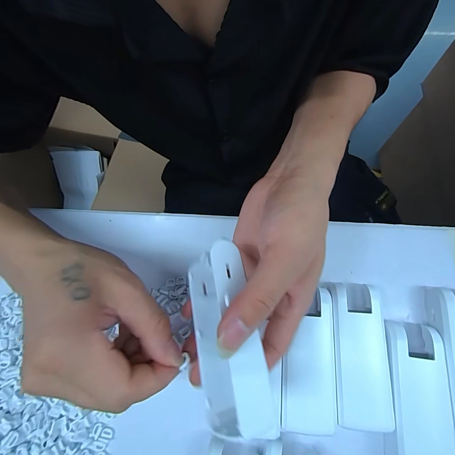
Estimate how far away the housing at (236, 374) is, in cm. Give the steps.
Edge pixels: (214, 242), (250, 439)
Actual size ≈ 12.8 cm
Size in the image = √((250 − 214)² + (439 − 242)²) = 200 px
Focal length ≈ 260 px
Distance = focal length × actual size / size in the image = 260 × 12.8 / 200 = 16.6 cm
